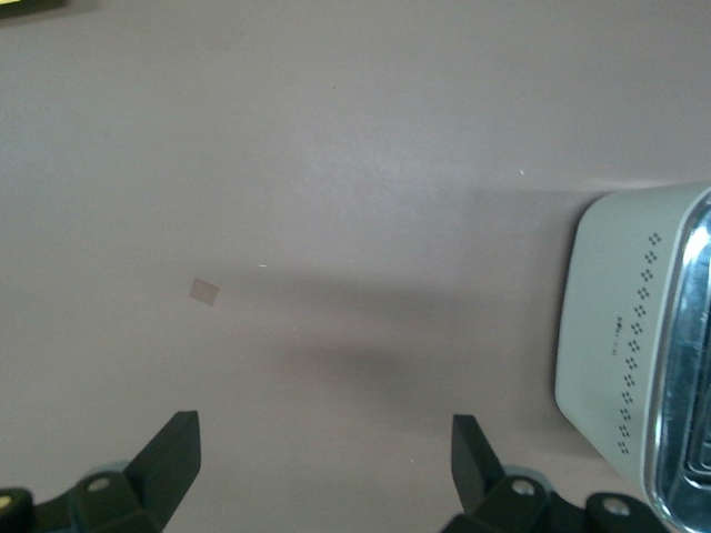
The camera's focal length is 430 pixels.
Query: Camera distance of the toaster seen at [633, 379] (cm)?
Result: 31.3 cm
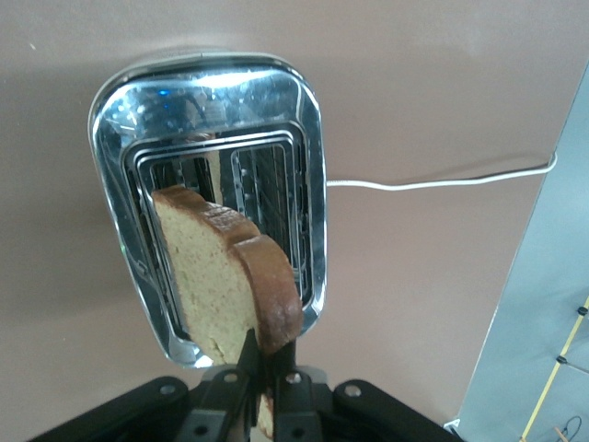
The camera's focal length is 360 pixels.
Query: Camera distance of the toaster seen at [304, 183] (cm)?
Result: 26.5 cm
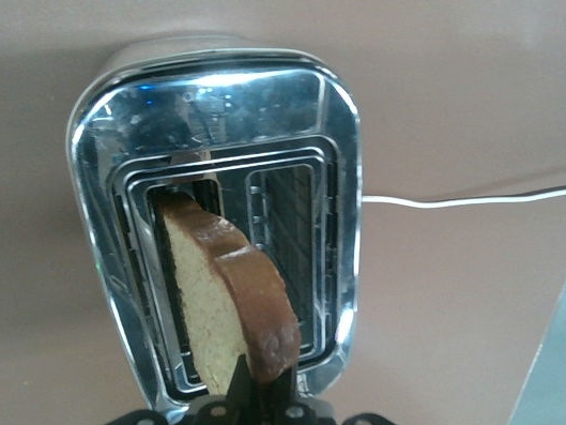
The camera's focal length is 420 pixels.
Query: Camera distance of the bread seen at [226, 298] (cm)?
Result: 14.4 cm
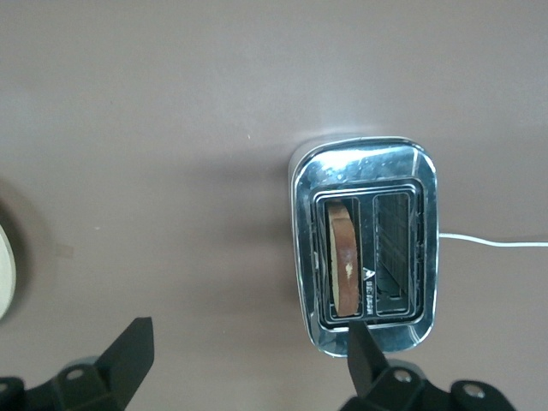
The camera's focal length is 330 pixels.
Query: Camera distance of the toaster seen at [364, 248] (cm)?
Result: 35.7 cm
